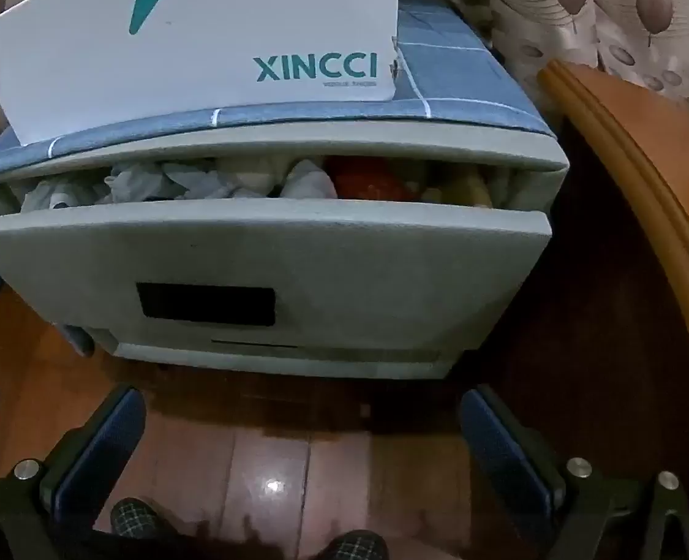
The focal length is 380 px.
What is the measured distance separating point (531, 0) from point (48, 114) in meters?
0.45

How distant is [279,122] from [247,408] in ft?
1.59

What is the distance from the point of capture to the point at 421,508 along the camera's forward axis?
486 mm

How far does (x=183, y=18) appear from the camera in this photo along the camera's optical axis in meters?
0.15

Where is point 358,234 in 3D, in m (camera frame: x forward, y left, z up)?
(0.200, -0.008, 0.024)

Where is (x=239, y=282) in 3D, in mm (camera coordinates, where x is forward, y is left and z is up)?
(239, 68, -2)

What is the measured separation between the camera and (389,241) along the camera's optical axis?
20.4 cm

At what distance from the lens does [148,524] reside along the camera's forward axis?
408mm

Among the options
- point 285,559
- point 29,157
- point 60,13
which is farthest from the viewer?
point 285,559

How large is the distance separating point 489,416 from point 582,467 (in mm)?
31

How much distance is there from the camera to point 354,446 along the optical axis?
0.54 metres

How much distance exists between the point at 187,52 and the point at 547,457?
9.39 inches

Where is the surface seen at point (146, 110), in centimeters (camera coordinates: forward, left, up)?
(20.0, 12.5, 11.1)

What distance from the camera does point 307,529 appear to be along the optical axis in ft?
1.53

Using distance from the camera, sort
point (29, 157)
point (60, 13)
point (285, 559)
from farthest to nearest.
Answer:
point (285, 559), point (29, 157), point (60, 13)

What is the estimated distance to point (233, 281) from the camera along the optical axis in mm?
238

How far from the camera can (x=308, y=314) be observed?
27.1 cm

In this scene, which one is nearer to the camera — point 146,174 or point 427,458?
point 146,174

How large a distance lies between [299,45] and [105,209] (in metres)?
0.15

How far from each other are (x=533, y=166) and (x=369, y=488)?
1.610 feet

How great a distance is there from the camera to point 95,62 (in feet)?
0.54

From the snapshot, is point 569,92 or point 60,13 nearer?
point 60,13
